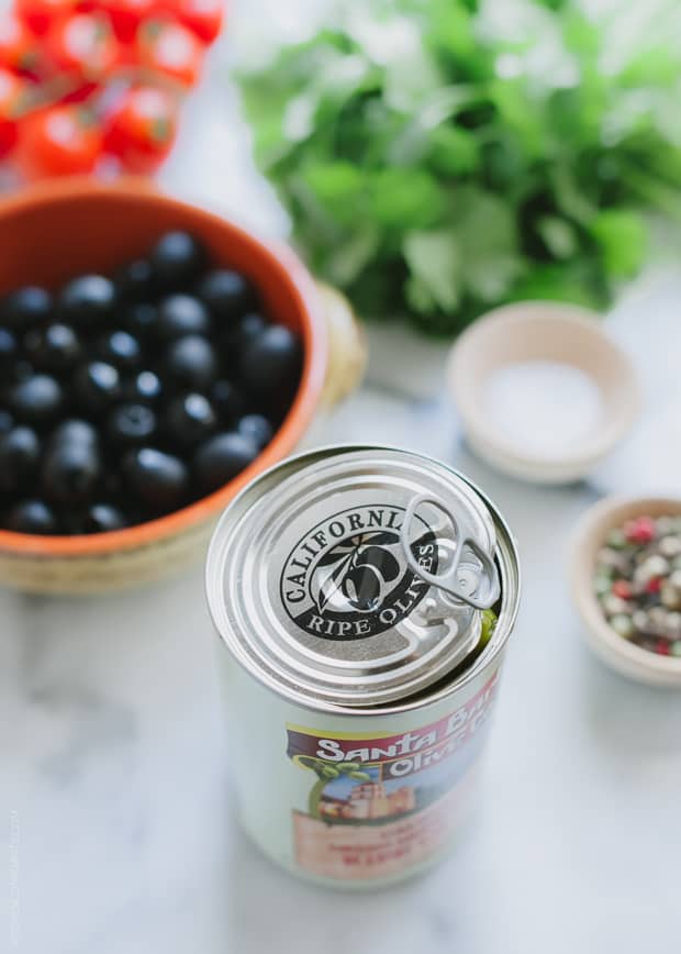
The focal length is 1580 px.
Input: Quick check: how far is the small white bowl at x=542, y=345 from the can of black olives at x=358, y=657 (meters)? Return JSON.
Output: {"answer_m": 0.218}
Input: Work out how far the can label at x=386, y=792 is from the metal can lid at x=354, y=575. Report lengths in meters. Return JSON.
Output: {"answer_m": 0.059}
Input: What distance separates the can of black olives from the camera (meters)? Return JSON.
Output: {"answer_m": 0.370}
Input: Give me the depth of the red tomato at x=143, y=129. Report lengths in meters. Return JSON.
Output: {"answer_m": 0.613}
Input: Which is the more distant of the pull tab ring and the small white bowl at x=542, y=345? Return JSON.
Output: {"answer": "small white bowl"}
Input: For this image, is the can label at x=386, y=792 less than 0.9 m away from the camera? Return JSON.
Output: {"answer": true}
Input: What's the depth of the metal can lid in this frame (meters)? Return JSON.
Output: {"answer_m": 0.378}
